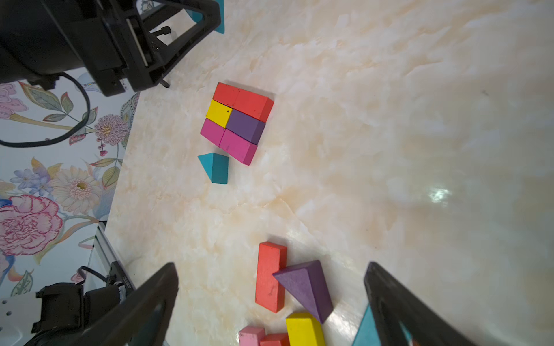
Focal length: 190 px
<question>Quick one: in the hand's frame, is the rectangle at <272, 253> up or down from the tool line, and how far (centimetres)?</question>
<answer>8.6 cm down</answer>
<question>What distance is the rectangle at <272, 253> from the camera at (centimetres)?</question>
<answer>21.2 cm</answer>
